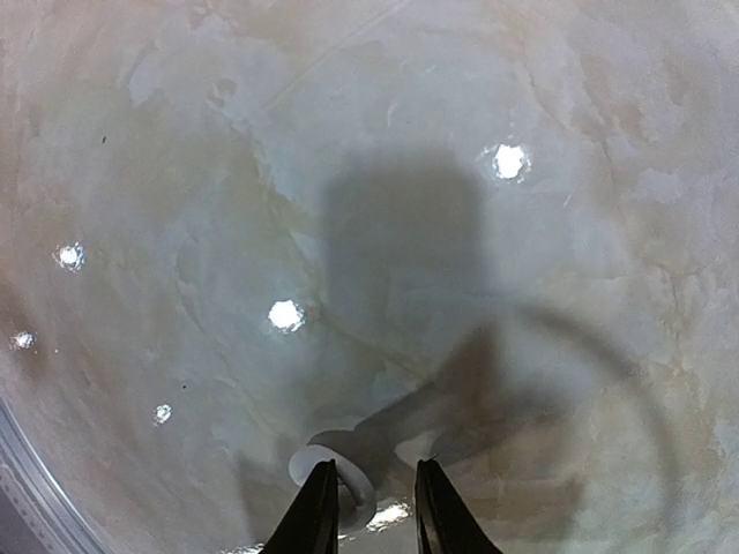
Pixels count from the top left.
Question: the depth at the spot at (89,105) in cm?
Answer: 10.2cm

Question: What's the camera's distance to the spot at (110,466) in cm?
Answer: 13.2cm

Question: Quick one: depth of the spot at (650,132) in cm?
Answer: 7.2cm

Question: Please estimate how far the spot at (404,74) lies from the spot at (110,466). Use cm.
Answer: 18.5cm

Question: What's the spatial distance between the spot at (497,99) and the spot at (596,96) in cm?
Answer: 2.4cm

